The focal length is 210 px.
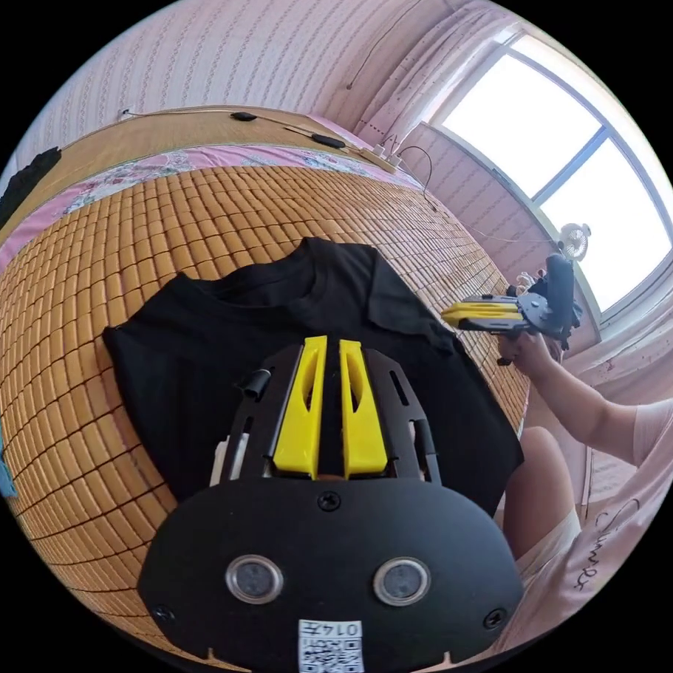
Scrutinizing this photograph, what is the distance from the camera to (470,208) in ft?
4.180

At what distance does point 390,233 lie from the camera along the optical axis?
19.13 inches

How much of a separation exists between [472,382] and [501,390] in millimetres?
176

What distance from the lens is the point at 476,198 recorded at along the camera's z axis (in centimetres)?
119.5

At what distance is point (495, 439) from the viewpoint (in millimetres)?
309

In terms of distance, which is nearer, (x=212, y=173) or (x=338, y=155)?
(x=212, y=173)

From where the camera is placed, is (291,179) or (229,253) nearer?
(229,253)

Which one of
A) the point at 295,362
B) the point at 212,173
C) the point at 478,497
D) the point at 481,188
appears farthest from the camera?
the point at 481,188

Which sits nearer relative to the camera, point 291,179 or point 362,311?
point 362,311

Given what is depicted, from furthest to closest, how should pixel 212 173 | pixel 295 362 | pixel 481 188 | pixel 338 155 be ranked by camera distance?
pixel 481 188 → pixel 338 155 → pixel 212 173 → pixel 295 362

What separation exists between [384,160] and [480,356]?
3.440ft

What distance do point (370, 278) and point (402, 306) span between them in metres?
0.072

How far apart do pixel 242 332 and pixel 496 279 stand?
3.507 ft

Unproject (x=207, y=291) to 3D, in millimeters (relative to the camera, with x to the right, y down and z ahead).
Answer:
(-151, -53, 214)

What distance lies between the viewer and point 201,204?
0.275 meters

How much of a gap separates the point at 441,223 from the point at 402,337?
76.7 centimetres

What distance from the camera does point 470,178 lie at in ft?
3.764

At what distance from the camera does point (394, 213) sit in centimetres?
56.9

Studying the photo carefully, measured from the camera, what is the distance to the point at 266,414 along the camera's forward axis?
0.240 ft

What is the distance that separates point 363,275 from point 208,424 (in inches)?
11.64

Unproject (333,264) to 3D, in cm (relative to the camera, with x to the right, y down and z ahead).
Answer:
(-0.4, -11.1, 31.0)

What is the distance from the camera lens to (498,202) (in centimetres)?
109.0

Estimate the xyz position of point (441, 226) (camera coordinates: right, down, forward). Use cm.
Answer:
(44.8, -46.9, 74.7)
